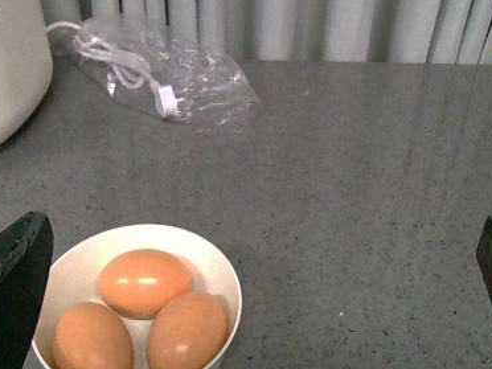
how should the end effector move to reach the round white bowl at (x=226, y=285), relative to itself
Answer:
0.00 metres left / 0.18 metres down / 0.15 metres forward
